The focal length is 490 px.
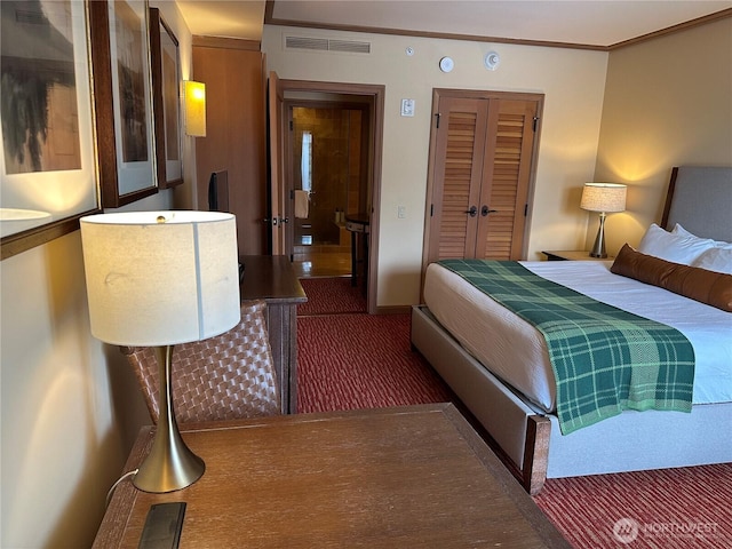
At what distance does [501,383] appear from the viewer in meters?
2.50

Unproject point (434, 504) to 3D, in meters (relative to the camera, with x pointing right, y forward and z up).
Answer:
(0.15, 1.05, -0.49)

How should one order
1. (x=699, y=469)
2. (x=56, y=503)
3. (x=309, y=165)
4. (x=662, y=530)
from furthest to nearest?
(x=309, y=165), (x=699, y=469), (x=662, y=530), (x=56, y=503)

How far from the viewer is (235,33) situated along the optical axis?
11.3 feet

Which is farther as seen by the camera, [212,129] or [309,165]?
[309,165]

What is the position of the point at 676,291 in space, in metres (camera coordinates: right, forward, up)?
(1.92, 3.02, -0.10)

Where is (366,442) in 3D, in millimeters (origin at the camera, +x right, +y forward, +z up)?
(1, 1265, -432)

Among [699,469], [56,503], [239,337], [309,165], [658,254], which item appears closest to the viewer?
[56,503]

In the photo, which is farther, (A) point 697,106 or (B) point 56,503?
(A) point 697,106

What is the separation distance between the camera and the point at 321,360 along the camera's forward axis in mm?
3746

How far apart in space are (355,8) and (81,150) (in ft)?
10.1

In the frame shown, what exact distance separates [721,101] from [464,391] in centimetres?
286

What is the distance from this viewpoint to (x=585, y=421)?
215 centimetres

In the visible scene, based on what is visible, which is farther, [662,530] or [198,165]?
[198,165]

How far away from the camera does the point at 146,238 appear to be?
87 cm

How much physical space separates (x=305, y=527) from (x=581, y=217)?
4850mm

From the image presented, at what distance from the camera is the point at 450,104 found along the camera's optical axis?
4.55 metres

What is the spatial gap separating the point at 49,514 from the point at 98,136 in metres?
0.87

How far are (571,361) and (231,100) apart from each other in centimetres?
290

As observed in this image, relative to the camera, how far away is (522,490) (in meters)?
1.12

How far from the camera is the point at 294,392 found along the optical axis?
2293 mm

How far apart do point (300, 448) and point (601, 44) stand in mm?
4804

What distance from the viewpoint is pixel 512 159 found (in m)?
4.80
